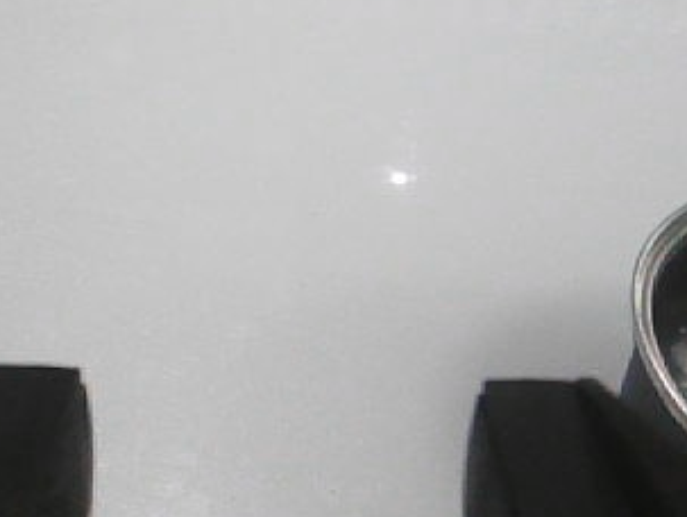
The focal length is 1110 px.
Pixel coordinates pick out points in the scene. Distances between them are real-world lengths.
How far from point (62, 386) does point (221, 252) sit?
15.40 inches

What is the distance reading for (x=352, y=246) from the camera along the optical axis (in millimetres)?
509

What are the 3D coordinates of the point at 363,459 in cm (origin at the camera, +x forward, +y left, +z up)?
(41.7, -0.7, -7.3)

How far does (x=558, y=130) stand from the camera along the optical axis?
1.945 feet

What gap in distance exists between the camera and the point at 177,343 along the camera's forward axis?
0.454 m

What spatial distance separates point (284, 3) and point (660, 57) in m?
0.225

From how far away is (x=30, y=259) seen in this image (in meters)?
0.485

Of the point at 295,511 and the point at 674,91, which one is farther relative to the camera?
the point at 674,91

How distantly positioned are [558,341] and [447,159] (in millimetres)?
132

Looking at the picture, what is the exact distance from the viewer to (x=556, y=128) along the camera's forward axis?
0.594 metres

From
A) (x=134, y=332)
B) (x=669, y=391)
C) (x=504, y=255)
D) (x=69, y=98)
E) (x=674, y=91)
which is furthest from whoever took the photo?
(x=674, y=91)

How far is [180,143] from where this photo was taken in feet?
1.833

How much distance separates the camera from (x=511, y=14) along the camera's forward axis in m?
0.687

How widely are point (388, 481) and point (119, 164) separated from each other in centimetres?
22.2

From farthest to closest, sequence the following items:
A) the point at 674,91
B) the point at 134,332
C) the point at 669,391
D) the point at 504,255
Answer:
the point at 674,91 > the point at 504,255 > the point at 134,332 > the point at 669,391

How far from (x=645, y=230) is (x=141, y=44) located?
29.5 centimetres

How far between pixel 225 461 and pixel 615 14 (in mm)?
419

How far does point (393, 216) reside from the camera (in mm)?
527

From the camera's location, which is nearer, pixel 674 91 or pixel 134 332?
pixel 134 332

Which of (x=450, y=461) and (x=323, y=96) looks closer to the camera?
(x=450, y=461)

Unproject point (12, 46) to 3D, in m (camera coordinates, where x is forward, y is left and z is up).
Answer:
(0.617, 0.187, 0.119)

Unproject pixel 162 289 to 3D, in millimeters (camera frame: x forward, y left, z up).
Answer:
(478, 78, -13)

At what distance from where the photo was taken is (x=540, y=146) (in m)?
0.581
